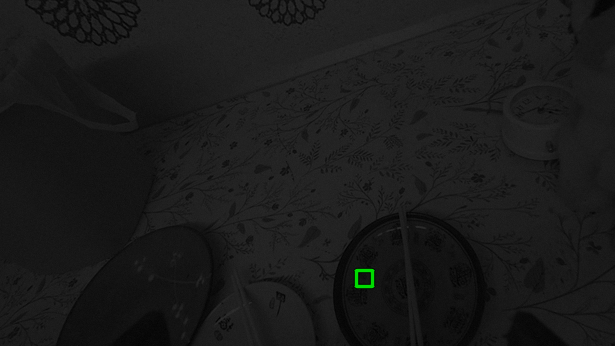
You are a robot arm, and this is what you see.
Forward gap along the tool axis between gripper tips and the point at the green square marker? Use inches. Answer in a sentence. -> The gripper's remaining advance to be level with the point at the green square marker is 8.6 in.
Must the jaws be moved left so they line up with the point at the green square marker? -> No.
